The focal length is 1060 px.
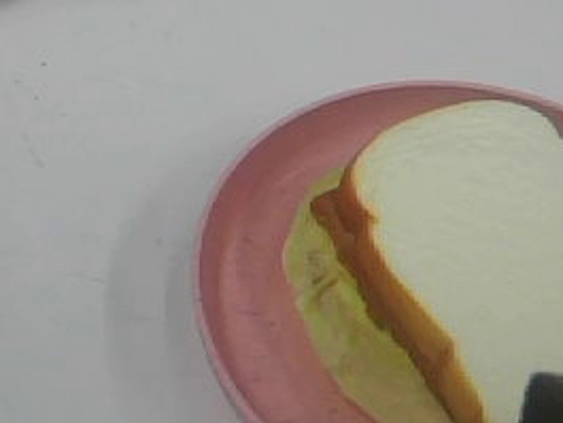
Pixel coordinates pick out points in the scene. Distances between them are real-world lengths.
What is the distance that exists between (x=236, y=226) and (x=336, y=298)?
58 mm

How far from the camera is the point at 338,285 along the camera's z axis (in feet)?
1.32

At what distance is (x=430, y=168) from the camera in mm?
408

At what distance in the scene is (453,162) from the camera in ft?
1.35

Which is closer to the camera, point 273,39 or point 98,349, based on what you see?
point 98,349

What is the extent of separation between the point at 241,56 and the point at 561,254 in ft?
0.65

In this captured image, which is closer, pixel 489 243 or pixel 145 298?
pixel 489 243

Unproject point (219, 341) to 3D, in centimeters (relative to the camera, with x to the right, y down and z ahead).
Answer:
(-2.3, 4.8, 39.8)

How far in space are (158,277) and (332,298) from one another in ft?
0.25

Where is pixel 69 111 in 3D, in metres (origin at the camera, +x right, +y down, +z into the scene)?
(-0.099, -0.046, 0.486)

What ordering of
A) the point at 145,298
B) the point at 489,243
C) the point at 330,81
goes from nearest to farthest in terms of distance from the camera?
the point at 489,243 → the point at 145,298 → the point at 330,81

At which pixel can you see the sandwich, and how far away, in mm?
(521, 275), 380 mm

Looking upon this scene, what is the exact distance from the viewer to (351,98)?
0.46m

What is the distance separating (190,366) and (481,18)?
25.1cm

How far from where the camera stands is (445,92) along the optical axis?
46.5 cm

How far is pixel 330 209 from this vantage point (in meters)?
0.42

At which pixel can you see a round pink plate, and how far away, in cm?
(258, 347), 40.9 cm

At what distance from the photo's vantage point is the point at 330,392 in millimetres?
398

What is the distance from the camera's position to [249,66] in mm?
513
